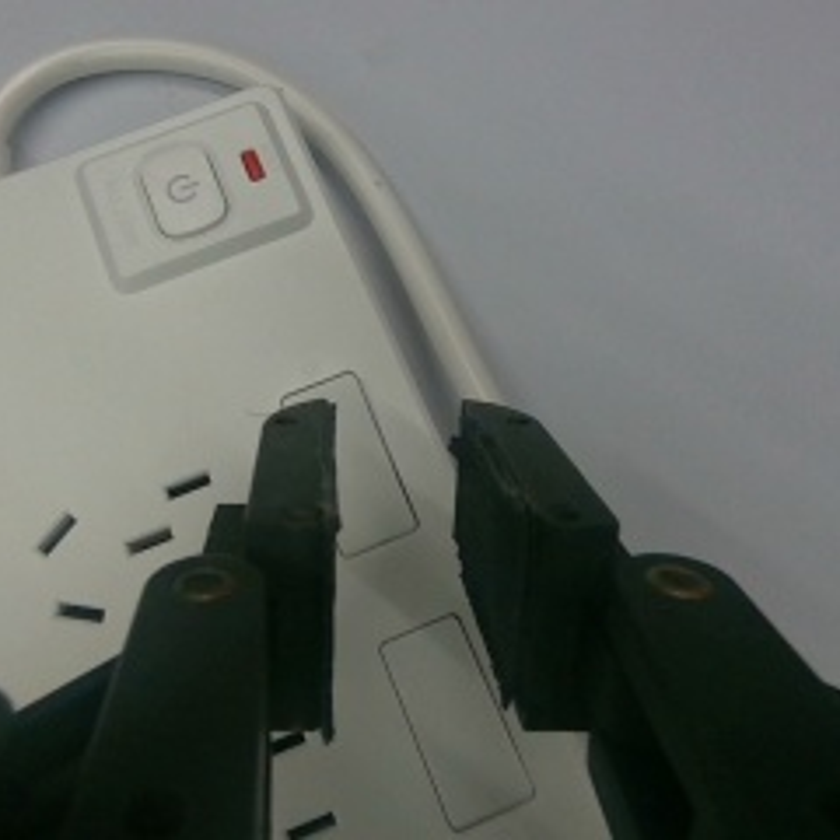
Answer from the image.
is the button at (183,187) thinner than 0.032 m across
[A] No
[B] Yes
B
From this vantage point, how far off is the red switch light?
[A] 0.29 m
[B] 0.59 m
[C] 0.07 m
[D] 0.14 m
D
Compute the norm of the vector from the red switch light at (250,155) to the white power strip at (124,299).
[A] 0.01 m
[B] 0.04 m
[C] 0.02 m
B
